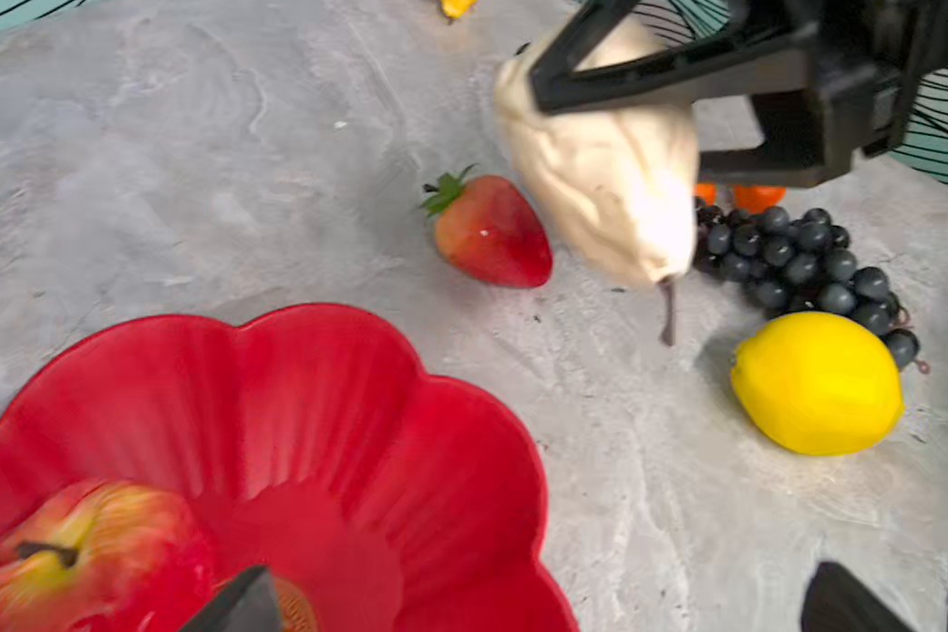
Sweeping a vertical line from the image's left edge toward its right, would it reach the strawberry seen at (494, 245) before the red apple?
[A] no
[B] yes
[A]

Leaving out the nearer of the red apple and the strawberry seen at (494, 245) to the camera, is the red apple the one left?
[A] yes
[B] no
[B]

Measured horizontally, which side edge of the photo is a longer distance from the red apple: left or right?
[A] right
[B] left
[A]

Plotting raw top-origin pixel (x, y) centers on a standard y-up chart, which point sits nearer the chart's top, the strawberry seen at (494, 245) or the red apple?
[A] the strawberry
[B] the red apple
[B]

